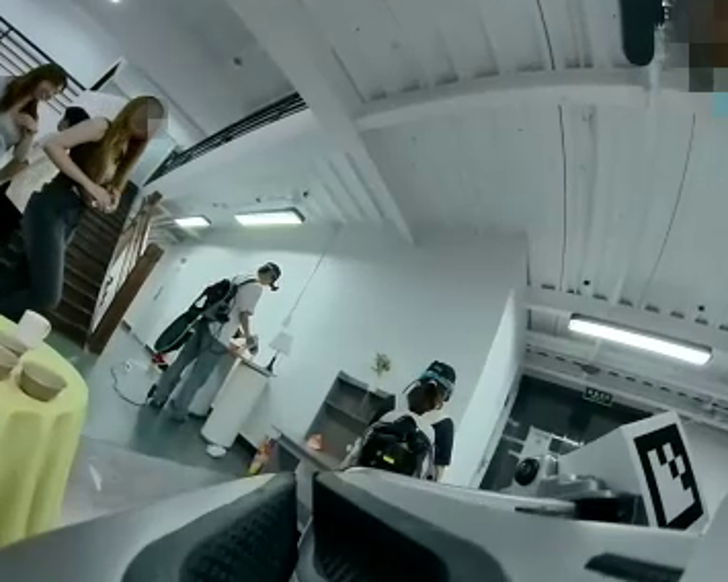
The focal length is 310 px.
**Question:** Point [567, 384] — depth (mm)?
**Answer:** Maybe 3859 millimetres.

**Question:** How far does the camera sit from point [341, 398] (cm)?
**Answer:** 218.7 centimetres.

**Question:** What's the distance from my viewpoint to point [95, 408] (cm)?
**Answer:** 140.0 centimetres or so.

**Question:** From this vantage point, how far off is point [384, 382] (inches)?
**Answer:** I'd say 86.1 inches.

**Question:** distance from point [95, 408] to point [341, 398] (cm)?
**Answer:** Around 170.0 centimetres, point to point.

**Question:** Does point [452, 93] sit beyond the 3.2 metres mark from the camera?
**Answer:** no

